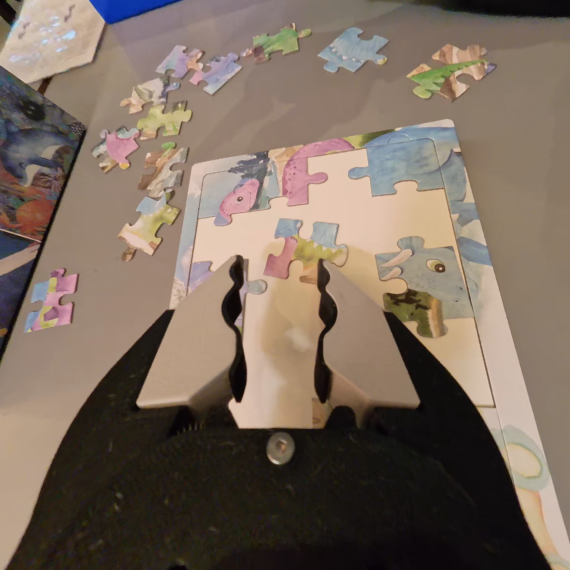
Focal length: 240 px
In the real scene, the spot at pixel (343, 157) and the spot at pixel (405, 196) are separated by 5.9 cm, point to point.
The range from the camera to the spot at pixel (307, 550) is 3.8 cm.
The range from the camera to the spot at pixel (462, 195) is 16.0 cm.
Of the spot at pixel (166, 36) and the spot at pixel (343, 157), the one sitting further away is the spot at pixel (166, 36).
